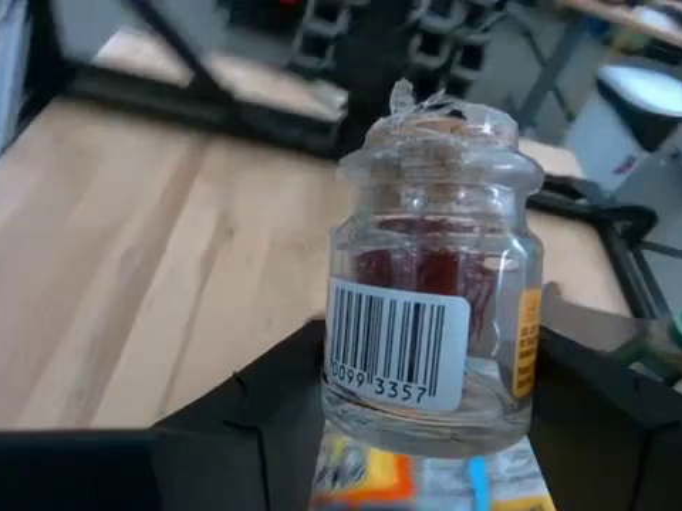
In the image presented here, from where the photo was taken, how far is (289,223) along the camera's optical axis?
1.676 feet

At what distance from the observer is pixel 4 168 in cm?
47.5

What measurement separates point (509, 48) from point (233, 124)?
127.24 inches

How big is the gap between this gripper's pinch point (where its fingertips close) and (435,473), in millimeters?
211

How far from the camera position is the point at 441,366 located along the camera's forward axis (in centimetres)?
7.4

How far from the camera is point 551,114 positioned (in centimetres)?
267.0

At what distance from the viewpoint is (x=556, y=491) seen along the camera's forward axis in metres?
0.080

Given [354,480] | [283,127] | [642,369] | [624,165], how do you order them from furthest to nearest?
[624,165] > [283,127] > [642,369] > [354,480]

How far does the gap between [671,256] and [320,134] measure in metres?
2.231

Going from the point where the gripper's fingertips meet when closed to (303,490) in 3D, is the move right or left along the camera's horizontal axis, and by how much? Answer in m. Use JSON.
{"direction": "left", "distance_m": 0.025}

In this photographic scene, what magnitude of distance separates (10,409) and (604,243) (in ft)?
2.199

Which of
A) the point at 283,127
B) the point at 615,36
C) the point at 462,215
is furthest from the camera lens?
the point at 615,36

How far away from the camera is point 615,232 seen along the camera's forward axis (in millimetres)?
615

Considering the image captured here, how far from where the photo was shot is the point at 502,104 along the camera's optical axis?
2617 millimetres

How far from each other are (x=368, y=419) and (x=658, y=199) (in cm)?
296.7

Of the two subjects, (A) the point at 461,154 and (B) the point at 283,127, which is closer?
(A) the point at 461,154

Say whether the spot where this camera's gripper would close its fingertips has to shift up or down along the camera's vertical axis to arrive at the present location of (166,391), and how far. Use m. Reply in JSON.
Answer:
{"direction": "down", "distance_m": 0.087}

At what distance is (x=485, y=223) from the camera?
0.078 m

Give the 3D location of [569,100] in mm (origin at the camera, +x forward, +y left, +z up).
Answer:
(2805, -1445, 986)

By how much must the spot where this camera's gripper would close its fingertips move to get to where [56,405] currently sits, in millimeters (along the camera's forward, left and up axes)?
(235, 223, -89)

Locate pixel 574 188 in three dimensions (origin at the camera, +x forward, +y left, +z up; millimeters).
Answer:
(653, -345, 100)

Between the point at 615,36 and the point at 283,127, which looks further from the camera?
the point at 615,36

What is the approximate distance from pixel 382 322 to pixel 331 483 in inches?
9.00

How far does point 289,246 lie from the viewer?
0.489m

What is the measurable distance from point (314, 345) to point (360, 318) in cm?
1.5

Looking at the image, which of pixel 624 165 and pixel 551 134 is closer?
pixel 624 165

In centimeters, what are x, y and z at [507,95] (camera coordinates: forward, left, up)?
(271.4, -101.3, 96.8)
